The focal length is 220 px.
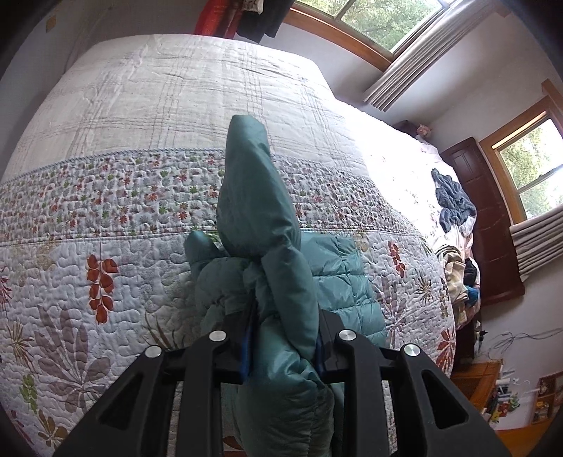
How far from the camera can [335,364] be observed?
0.224 feet

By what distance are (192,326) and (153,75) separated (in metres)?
0.620

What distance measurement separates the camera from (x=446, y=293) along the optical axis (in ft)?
1.782

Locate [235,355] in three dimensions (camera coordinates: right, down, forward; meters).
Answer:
(-0.017, 0.043, 0.071)

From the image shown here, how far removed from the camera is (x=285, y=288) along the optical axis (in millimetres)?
93

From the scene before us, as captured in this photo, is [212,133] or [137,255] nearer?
[137,255]

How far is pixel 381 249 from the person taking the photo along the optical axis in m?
0.480

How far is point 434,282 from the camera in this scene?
0.528m

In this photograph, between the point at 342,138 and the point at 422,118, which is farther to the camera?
the point at 422,118

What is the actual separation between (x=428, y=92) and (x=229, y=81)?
2.293 meters

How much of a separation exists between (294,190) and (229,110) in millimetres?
255

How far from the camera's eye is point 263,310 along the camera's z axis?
0.099 m

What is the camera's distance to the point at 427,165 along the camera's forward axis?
1559 millimetres

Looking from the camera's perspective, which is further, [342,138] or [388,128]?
[388,128]

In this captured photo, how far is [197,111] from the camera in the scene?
40.1 centimetres

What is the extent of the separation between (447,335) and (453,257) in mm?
733

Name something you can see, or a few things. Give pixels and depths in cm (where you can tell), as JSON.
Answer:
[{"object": "dark wooden door", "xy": [482, 218]}, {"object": "flowered quilt", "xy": [105, 266], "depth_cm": 24.7}, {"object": "blue garment", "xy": [453, 204], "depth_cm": 145.0}, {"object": "teal quilted puffer jacket", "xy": [267, 280]}]

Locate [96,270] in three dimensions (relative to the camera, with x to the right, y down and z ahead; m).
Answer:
(-0.280, 0.048, 0.238)
